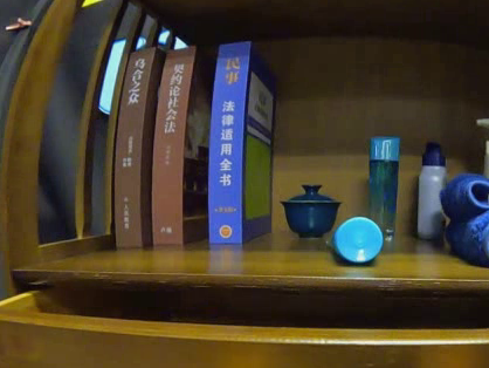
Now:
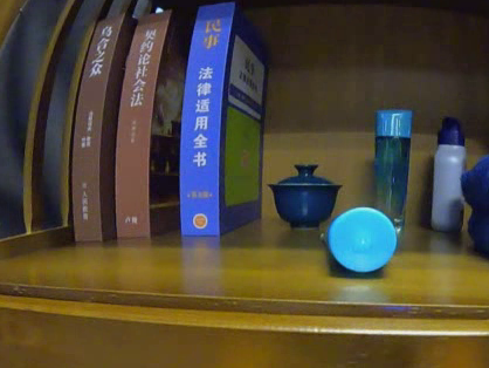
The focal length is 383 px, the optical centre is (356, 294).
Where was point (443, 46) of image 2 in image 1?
[428, 76]
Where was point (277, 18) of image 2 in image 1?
[285, 52]
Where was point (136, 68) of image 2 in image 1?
[168, 99]
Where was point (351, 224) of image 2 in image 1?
[349, 231]
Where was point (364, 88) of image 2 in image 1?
[360, 116]
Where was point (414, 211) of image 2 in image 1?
[403, 223]
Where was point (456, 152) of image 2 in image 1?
[437, 172]
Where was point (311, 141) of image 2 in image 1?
[315, 163]
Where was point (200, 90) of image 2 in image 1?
[224, 121]
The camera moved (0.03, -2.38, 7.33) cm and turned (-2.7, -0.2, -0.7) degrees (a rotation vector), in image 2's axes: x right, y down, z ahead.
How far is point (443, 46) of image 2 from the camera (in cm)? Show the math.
Match in image 1: (428, 76)
Lens distortion: too large to triangulate
Estimated depth ≈ 39.3 cm
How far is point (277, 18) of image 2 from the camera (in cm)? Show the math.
Match in image 1: (285, 52)
Lens distortion: too large to triangulate
Estimated depth ≈ 37.7 cm
